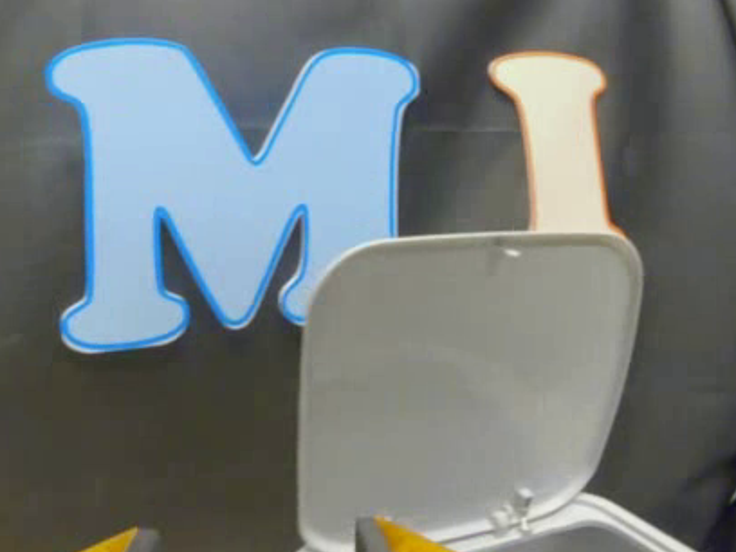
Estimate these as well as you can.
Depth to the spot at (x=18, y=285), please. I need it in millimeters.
It's 494 mm away.
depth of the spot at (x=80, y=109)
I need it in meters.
That's 0.494 m.
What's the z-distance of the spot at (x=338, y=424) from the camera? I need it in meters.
The spot at (x=338, y=424) sits about 0.304 m away.
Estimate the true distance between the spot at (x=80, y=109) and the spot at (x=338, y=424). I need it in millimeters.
approx 428 mm
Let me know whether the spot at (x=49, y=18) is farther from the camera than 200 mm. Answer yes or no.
yes
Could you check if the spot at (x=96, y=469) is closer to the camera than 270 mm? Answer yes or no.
no
